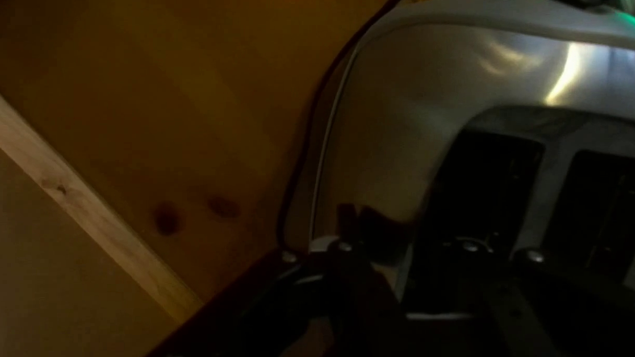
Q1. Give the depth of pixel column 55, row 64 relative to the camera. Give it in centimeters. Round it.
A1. 30 centimeters

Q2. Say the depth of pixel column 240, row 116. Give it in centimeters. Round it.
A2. 31 centimeters

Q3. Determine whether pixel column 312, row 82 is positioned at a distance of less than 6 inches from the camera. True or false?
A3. False

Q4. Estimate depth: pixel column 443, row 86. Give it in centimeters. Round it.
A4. 15 centimeters

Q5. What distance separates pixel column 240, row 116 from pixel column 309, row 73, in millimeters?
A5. 66 millimeters

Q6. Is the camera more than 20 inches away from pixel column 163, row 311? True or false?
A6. False

